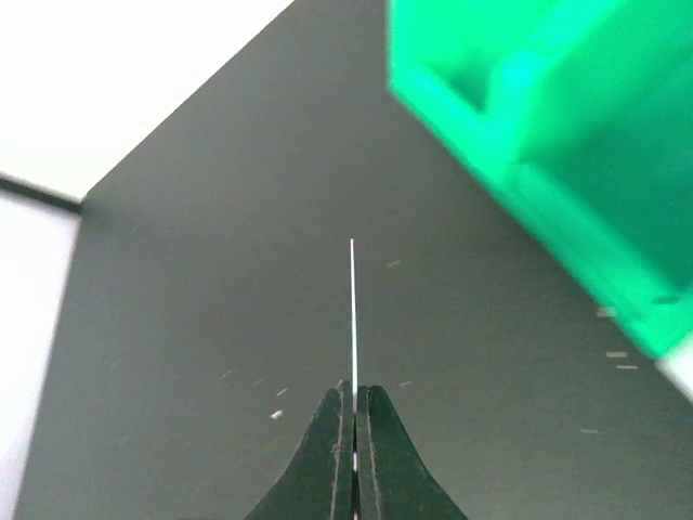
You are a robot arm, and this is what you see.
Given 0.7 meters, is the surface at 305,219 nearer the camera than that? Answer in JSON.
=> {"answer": true}
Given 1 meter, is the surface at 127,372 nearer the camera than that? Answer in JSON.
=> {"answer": true}
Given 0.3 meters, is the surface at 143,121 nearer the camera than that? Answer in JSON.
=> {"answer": false}
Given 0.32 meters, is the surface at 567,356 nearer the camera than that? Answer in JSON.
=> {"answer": true}
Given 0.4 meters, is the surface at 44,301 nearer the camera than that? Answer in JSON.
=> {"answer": false}
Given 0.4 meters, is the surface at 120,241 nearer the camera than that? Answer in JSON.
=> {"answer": false}
